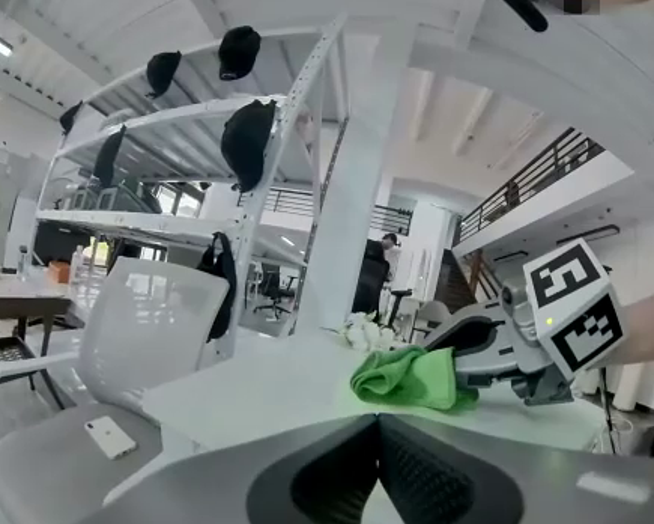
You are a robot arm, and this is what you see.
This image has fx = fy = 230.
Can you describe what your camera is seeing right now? A gripper with black-and-white markers on it is at a green cloth on a white table, in a bright, high-ceilinged room with a white chair and a metal rack hung with black caps.
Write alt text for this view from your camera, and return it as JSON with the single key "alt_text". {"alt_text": "A gripper at a green cloth on a white table, beside a white chair and a tall rack with black caps in a bright indoor space."}
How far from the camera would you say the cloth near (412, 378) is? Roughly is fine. About 19cm.
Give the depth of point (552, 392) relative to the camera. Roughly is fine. Around 11cm.
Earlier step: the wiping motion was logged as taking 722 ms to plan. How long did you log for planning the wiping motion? The wiping motion was logged as taking 722 ms to plan.
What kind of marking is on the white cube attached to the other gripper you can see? Black-and-white square fiducial patterns
